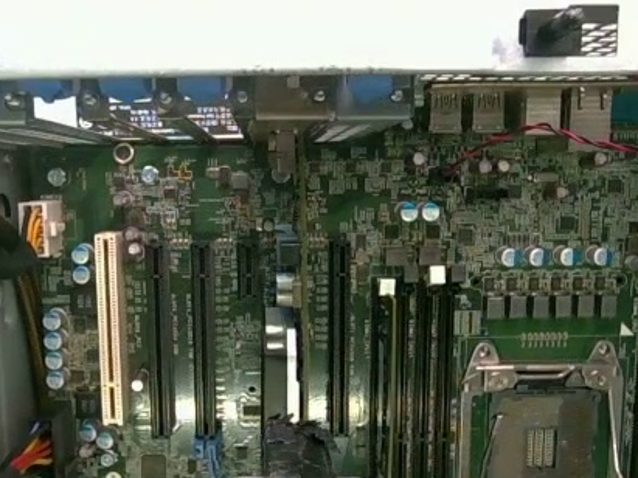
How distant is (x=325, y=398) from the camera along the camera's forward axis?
28.3 cm

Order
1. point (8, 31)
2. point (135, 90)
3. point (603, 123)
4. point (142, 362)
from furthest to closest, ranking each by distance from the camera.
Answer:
point (142, 362), point (603, 123), point (135, 90), point (8, 31)

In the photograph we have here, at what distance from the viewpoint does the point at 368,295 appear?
0.281 meters

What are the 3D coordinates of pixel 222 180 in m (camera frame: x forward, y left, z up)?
(0.271, 0.043, 0.026)

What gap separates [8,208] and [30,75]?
15.8cm

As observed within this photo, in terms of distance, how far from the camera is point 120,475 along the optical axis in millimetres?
279

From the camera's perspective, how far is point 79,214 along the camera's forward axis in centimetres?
26.6

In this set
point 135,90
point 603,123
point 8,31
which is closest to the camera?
point 8,31

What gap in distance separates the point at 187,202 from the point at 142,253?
0.100ft

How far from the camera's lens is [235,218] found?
27.3 centimetres

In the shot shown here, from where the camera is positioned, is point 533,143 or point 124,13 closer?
point 124,13

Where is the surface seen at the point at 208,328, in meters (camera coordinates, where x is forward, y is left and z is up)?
(0.276, 0.051, -0.041)

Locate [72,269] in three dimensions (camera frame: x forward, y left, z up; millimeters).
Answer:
(264, 110, -14)

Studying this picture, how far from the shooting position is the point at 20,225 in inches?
9.34

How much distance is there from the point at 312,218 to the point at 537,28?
0.161m

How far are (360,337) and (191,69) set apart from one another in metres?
0.185

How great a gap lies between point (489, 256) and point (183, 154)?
5.72 inches

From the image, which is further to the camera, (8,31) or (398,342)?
(398,342)

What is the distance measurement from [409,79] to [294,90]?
0.030 m

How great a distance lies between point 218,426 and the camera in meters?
0.280

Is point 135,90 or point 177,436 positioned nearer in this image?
point 135,90

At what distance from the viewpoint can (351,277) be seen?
28.0cm

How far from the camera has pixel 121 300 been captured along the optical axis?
0.264m
